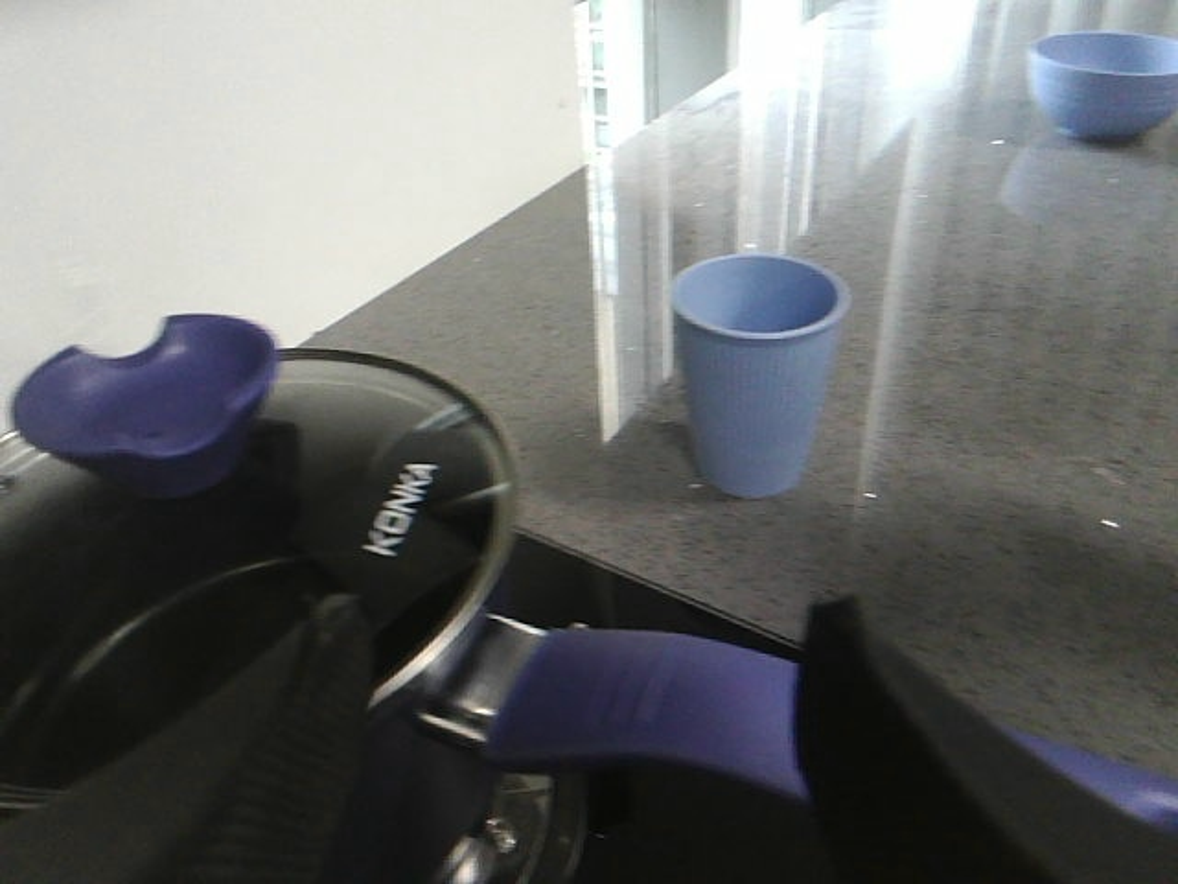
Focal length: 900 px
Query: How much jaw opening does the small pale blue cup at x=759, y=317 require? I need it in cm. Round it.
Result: 7 centimetres
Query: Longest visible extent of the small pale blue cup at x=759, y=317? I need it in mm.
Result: 121 millimetres
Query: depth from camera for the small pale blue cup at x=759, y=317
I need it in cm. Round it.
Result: 47 centimetres
